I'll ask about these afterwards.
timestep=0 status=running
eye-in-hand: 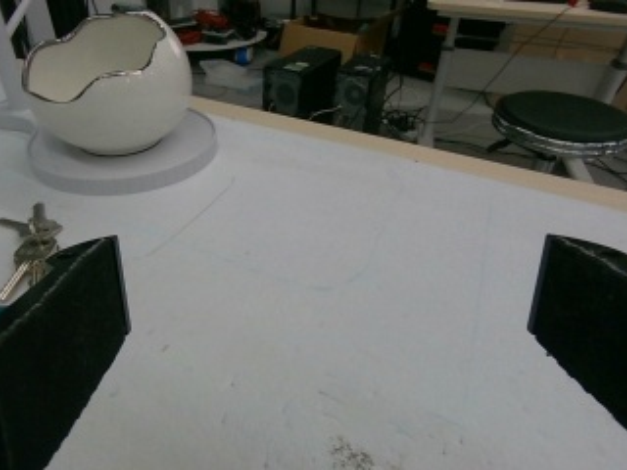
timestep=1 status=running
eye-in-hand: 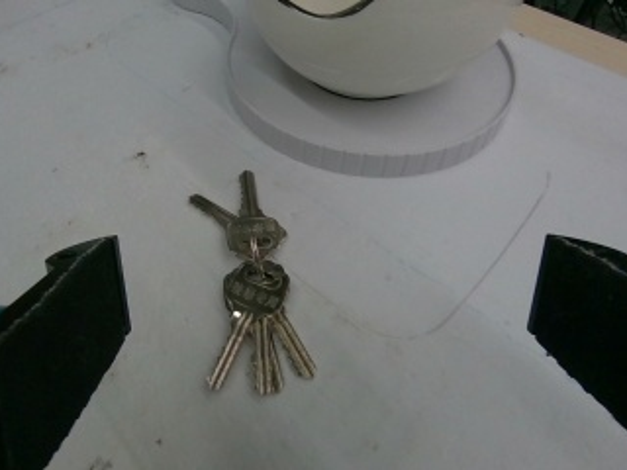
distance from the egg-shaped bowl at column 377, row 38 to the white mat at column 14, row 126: 20.0 cm
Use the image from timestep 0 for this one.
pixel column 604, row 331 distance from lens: 7.9 cm
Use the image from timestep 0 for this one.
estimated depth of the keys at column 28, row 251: 26.2 cm
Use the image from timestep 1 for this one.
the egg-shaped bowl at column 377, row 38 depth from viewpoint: 17.0 cm
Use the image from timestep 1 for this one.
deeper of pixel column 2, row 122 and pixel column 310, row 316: pixel column 2, row 122
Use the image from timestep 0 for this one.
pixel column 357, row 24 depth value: 262.4 cm
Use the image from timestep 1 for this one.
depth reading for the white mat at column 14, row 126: 22.5 cm
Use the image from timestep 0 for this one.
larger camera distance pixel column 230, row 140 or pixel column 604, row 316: pixel column 230, row 140
